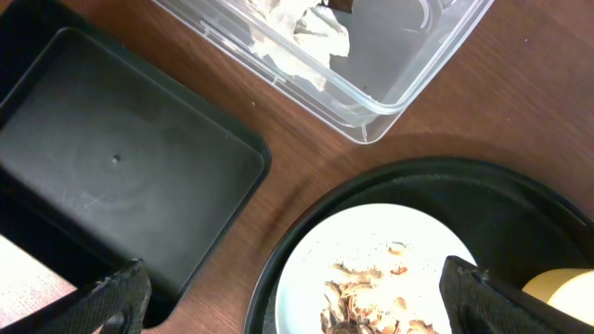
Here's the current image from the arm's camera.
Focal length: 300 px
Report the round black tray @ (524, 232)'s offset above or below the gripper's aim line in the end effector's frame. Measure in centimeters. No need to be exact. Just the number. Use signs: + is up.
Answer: -11
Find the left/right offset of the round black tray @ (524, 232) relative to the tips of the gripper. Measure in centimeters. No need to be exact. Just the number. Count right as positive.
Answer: 22
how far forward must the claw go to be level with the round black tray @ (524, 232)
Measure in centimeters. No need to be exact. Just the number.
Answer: 16
